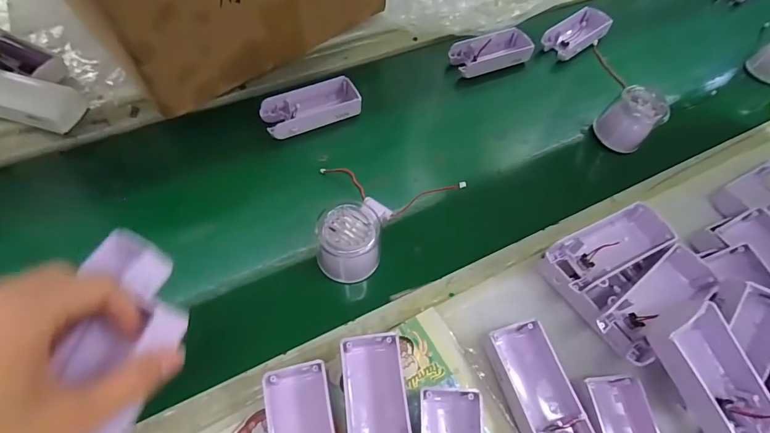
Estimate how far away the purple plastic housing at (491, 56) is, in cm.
54.3
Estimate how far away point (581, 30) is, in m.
0.564
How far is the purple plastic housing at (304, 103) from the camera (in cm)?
46.9
